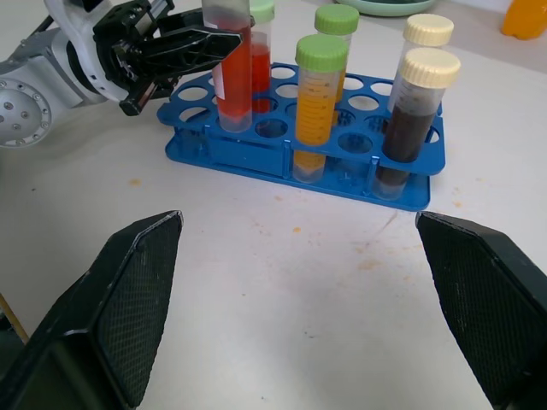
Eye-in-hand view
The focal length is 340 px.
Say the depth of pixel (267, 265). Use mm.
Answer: About 247 mm.
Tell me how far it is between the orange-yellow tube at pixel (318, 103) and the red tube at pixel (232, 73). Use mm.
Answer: About 65 mm.
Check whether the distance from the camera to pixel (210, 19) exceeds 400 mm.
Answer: No.
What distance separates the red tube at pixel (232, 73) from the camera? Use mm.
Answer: About 238 mm.
